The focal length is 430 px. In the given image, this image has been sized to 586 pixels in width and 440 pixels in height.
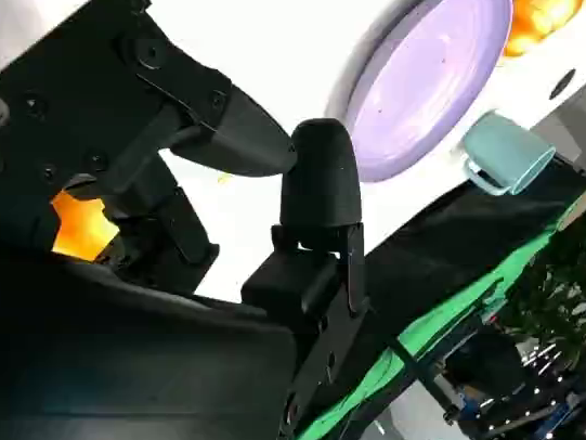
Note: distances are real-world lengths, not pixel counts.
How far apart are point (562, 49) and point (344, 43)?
456mm

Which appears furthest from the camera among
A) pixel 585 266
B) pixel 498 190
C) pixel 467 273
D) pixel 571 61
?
pixel 585 266

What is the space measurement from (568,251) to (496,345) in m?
1.433

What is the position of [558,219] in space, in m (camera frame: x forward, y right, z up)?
(1.058, 0.678, 0.002)

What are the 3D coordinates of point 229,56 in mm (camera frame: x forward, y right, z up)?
(240, -36, 91)

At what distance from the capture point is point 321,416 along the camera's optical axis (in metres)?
0.860

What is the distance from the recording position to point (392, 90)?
1.213 ft

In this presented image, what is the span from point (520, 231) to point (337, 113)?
34.51 inches

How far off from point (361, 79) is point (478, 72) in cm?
17.1

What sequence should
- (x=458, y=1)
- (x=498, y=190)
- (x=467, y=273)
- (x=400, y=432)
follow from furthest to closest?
(x=400, y=432) > (x=467, y=273) > (x=498, y=190) > (x=458, y=1)

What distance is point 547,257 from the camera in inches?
151.02

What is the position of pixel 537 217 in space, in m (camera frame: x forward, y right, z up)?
(1.044, 0.615, 0.007)

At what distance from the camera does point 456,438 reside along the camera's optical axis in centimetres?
136.5

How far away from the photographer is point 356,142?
0.374 metres

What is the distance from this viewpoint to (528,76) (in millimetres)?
563

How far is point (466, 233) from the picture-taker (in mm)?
1047

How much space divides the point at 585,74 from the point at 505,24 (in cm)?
49.8

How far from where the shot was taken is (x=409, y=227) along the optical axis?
1.079 meters

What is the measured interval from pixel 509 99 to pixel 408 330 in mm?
542

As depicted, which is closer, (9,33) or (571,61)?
(9,33)

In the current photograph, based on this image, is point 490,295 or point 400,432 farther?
point 400,432

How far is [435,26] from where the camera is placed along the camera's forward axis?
0.344 metres

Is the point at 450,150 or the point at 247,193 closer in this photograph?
the point at 247,193
